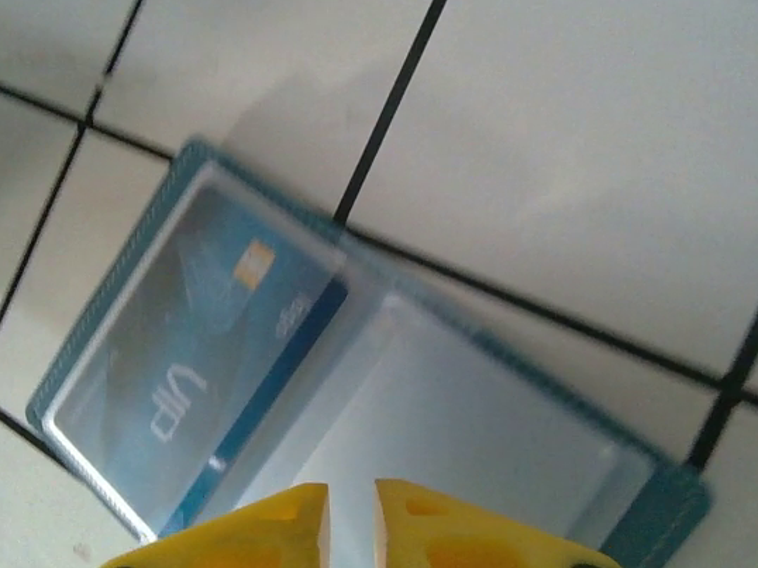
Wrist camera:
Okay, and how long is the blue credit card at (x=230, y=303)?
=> approx. 3.5 inches
